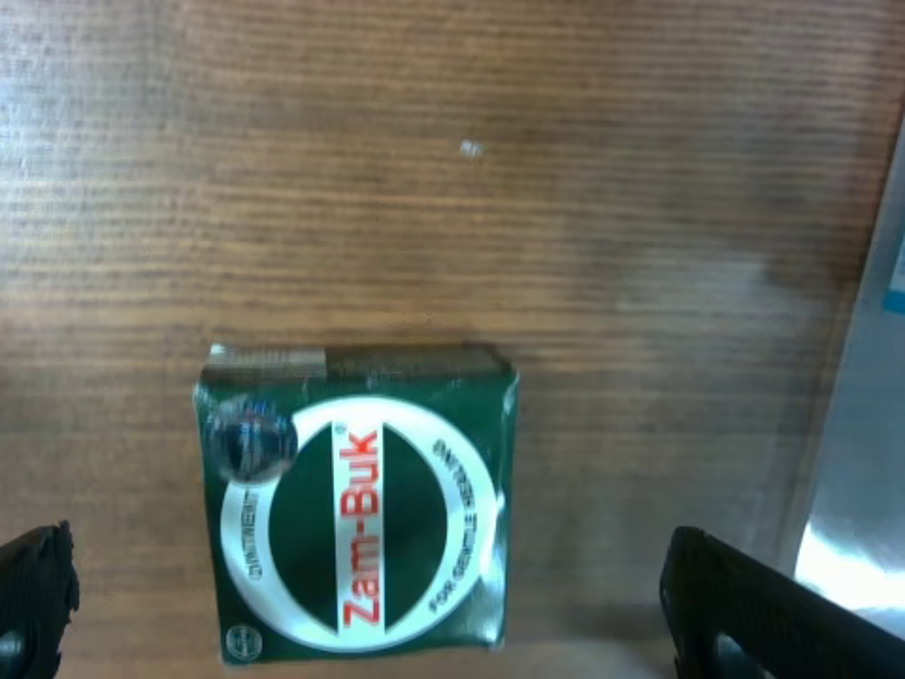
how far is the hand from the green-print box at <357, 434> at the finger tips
0.028 m
